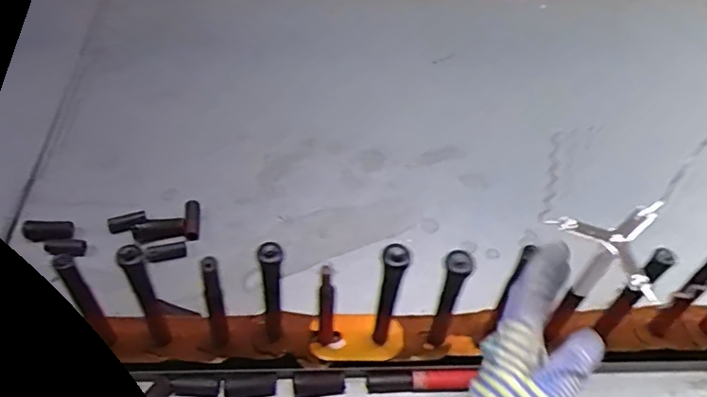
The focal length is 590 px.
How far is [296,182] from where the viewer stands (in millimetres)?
709

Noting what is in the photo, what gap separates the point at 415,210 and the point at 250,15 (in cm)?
48.3

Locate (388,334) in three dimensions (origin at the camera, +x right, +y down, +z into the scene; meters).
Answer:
(0.034, 0.128, 0.555)

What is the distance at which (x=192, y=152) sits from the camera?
1.005 meters

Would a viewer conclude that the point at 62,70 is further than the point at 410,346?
Yes

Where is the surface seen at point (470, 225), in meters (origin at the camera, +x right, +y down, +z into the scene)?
(0.133, 0.031, 0.667)

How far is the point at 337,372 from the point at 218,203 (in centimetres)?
24.9

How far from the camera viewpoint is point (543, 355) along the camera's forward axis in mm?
391

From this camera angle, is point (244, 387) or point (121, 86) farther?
point (121, 86)

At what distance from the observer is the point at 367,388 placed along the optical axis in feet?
1.801

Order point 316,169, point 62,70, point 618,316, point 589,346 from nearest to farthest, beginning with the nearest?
point 589,346 < point 618,316 < point 316,169 < point 62,70

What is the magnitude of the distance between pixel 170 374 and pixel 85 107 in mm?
551

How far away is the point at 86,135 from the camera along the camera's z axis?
3.171 ft

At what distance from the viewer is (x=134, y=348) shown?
55.1 centimetres

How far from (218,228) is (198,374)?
0.172 meters

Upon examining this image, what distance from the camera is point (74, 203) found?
2.199ft

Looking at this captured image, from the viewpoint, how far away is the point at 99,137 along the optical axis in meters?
0.980

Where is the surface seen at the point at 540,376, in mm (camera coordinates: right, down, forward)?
(119, 114, 375)

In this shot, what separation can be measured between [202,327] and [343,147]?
29.1 centimetres

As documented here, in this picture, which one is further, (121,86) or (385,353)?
(121,86)

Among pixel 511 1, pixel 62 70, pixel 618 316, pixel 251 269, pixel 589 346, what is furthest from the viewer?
pixel 511 1

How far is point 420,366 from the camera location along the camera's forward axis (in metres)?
0.552

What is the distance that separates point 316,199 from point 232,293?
0.151 meters
